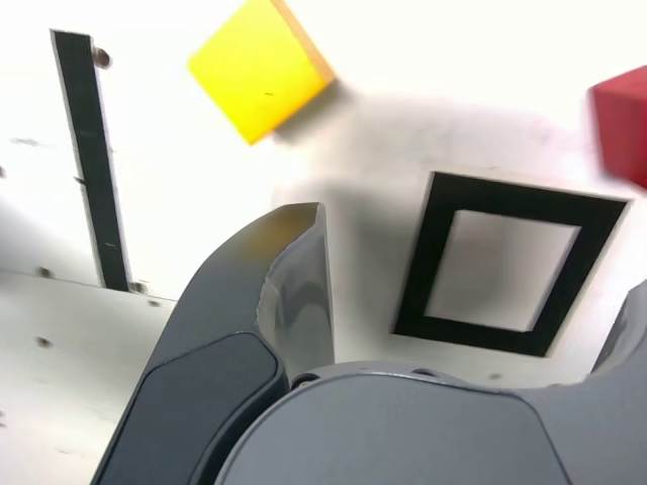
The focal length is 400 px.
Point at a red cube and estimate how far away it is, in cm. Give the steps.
Pixel: (619, 96)
Endpoints: (618, 76), (618, 176)
Size in pixels = 176 - 76 = 100 px
Actual size ≈ 4.2 cm
Distance = focal length · actual size / size in pixels = 400 · 4.2 / 100 = 16.8 cm
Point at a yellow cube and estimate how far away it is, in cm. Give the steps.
Pixel: (261, 68)
Endpoints: (226, 23), (296, 110)
Size in pixels = √((296 - 226)² + (110 - 23)²) = 112 px
Actual size ≈ 3.8 cm
Distance = focal length · actual size / size in pixels = 400 · 3.8 / 112 = 13.6 cm
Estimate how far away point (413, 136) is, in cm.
18.9
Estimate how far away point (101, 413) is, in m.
0.321
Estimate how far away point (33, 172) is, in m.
0.223
